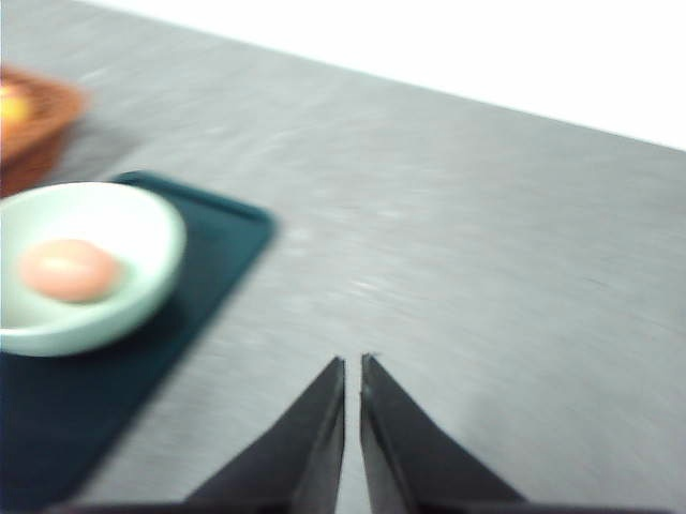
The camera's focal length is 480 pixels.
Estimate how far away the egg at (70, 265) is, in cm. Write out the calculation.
Actual span ≈ 4.2 cm
Opposite edges: (70, 239), (70, 301)
Span in the image = 301 - 239 = 62 px
Distance = focal length * actual span / span in the image = 480 * 4.2 / 62 = 32.5 cm
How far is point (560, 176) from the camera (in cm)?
53.2
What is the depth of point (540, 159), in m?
0.552
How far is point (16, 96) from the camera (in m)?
0.400
